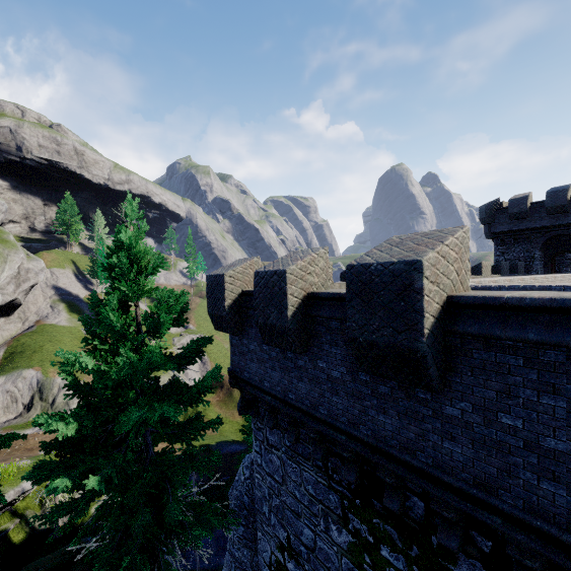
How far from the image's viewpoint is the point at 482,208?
3109 centimetres

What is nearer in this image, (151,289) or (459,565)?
(459,565)

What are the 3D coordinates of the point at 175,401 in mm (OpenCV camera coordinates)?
(-3114, 3292, 9052)

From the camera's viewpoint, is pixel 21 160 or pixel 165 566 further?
pixel 21 160

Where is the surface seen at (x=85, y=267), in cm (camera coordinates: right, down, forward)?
(-4190, -375, 6671)

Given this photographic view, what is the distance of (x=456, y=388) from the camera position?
175 inches

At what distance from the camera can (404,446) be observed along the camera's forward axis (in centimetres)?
514

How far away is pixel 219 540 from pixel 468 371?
89.7 feet

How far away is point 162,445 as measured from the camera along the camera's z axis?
106ft

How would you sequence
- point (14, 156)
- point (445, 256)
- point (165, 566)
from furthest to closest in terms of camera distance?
point (14, 156), point (165, 566), point (445, 256)

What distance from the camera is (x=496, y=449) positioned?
4.07m

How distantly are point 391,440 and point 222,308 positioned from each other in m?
5.59

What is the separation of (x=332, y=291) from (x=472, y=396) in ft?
9.65

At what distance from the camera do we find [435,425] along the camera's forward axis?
470cm

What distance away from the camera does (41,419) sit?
7.30 m

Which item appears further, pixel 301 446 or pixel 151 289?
pixel 151 289

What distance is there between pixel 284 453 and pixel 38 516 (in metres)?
6.68

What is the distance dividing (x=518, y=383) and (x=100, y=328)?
8.48m

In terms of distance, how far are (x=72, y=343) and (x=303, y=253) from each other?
4978 cm

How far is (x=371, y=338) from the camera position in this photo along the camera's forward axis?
4.92 meters

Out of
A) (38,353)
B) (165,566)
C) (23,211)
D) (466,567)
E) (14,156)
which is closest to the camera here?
(466,567)

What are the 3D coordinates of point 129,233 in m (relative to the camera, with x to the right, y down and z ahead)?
(-4.68, -1.54, 9.60)

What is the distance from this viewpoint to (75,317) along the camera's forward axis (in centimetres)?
5148
